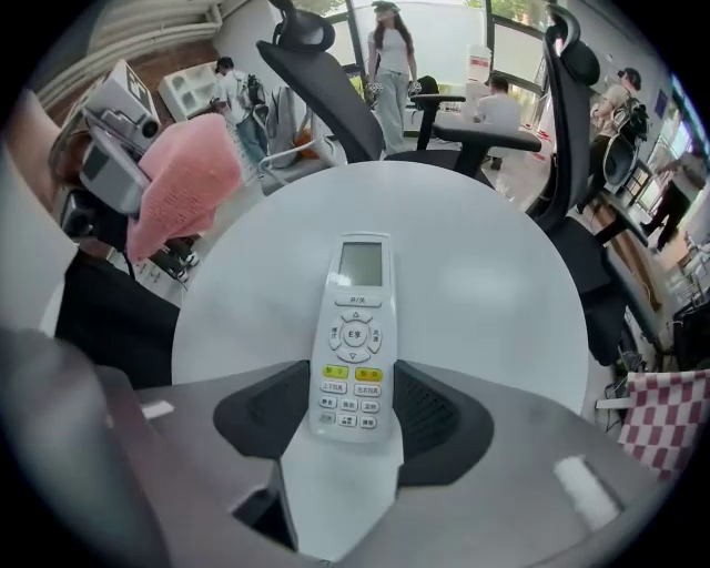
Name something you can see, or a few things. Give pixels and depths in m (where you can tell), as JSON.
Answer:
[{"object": "white remote control", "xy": [356, 332], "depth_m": 0.096}, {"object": "cloth", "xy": [179, 183]}]

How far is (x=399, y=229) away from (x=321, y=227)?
0.10 meters

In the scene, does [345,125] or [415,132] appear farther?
[415,132]

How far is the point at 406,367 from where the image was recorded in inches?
3.13

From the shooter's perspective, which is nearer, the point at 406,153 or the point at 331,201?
the point at 331,201

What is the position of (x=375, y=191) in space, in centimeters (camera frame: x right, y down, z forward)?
(3.2, -12.9, 22.1)

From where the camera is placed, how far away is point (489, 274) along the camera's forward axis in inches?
5.39

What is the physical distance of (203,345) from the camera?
0.15 m

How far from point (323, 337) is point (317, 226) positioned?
15.2cm

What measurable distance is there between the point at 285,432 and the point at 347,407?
3.6cm

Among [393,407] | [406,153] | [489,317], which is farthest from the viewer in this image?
[406,153]

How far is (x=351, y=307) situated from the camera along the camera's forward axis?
10.1 cm

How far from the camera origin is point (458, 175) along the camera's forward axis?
210 millimetres

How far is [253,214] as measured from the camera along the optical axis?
240 mm

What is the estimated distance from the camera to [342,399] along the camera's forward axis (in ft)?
0.27

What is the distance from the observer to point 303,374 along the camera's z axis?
0.08 m

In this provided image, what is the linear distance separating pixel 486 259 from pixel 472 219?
0.06 m

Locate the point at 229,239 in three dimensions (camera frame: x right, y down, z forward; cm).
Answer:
(-19.4, -6.7, 22.2)
